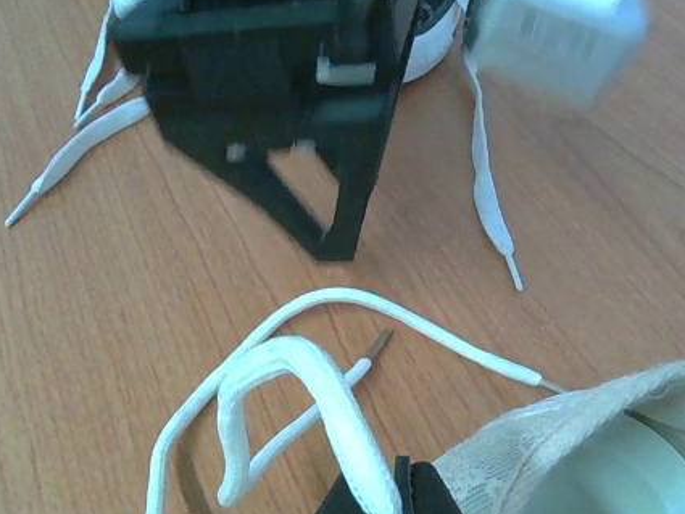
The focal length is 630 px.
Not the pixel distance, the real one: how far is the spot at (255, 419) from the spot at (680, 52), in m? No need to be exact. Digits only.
0.36

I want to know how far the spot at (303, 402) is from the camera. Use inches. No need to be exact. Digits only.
9

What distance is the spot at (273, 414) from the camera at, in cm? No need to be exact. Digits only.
22

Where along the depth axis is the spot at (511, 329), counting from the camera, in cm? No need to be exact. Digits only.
25

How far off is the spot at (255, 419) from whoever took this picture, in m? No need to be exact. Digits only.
0.22

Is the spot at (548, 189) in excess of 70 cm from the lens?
no

